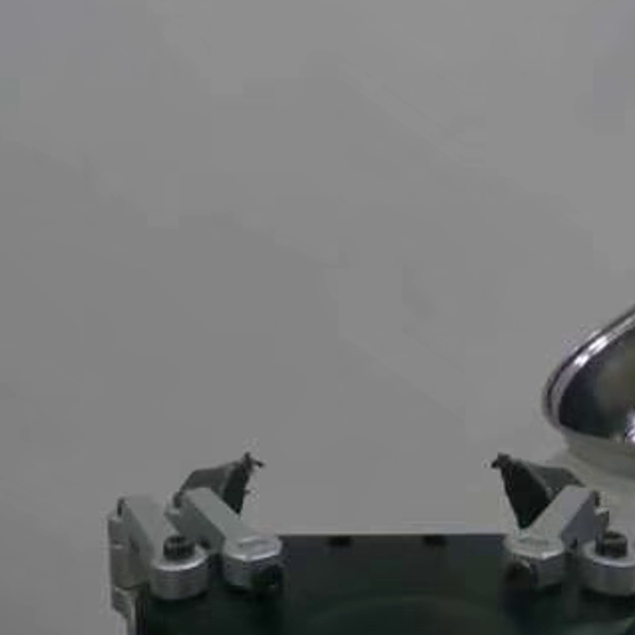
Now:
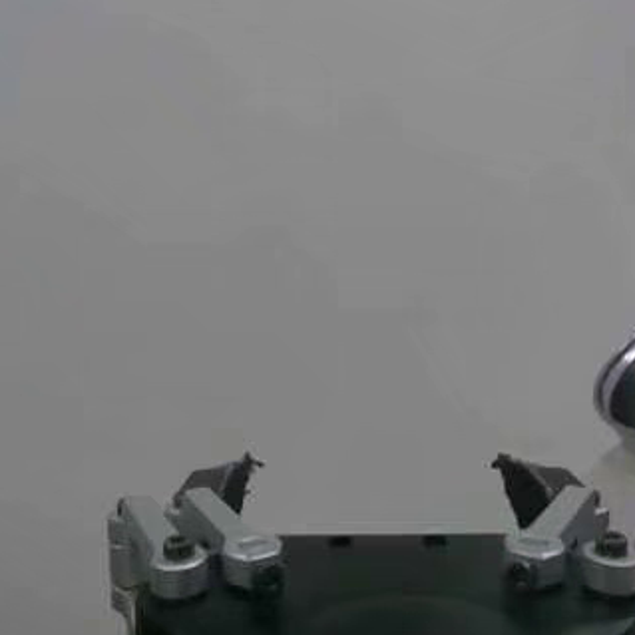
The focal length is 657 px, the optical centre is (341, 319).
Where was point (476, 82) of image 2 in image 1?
[436, 79]
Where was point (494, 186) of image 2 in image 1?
[452, 185]
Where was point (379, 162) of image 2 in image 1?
[336, 157]
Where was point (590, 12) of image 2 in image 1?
[551, 14]
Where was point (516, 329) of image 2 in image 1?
[471, 331]
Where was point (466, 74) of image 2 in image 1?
[427, 71]
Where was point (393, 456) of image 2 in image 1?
[344, 458]
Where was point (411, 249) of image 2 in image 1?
[366, 247]
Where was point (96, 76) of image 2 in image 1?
[43, 57]
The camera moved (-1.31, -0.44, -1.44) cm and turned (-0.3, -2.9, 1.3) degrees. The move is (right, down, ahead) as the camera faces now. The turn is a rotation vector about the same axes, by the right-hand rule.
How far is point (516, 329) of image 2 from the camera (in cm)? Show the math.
Match in image 1: (471, 331)
Lens distortion: small
With the camera's turn undone = (471, 331) rotated by (0.3, 2.9, -1.3) degrees = (506, 324)
Shift in x = 506 - 516 = -10 px
Pixels from centre = 506 - 341 = 165 px
Depth = (focal length * move right - pixels from centre * move ahead) / shift = (657 * (-1.31) - 165 * (-1.44)) / (-10) = (-860.67 - (-237.6)) / (-10) = -623.07 / (-10) = 62.3 cm
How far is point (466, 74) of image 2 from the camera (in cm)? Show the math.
Match in image 1: (427, 71)
Lens distortion: small
With the camera's turn undone = (427, 71) rotated by (0.3, 2.9, -1.3) degrees = (456, 63)
Shift in y = 63 - 74 = -11 px
Pixels from centre = 63 - 319 = -256 px
Depth = (focal length * move down - pixels from centre * move ahead) / shift = (657 * (-0.44) - (-256) * (-1.44)) / (-11) = (-289.08 - 368.64) / (-11) = -657.72 / (-11) = 59.8 cm
